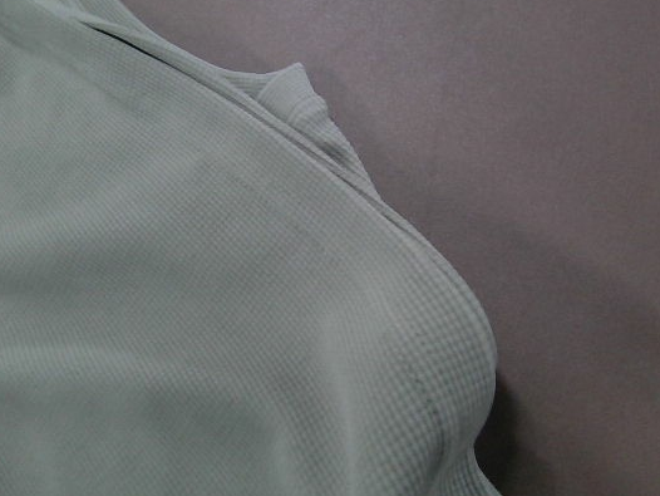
**Is the camera more than 4 inches away from the surface at x=65, y=15?**
yep

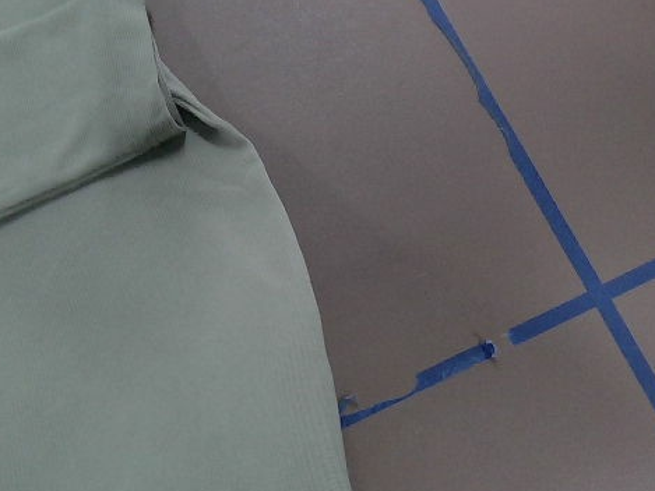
**Is the camera more than 8 inches away from the surface at x=527, y=414?**
yep

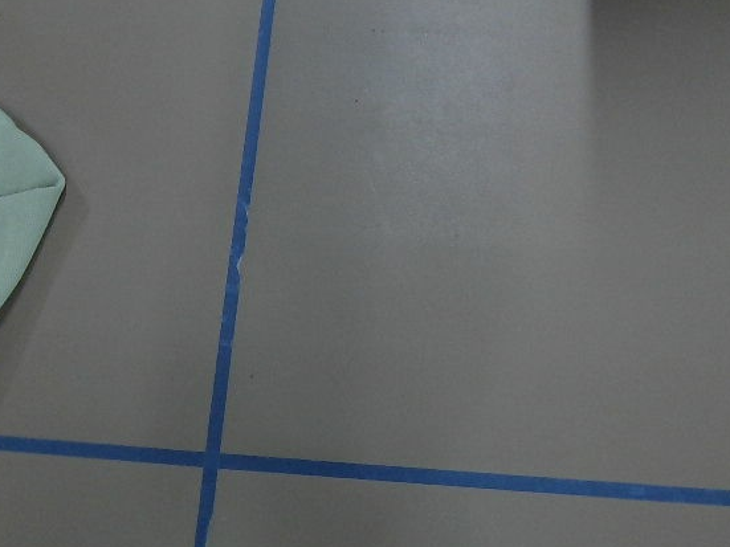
**Is the camera more than 32 inches away from the surface at x=481, y=5?**
nope

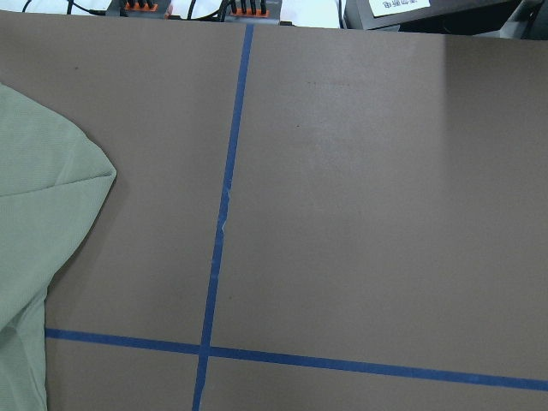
**Is the camera more than 9.8 inches away from the surface at x=128, y=29?**
yep

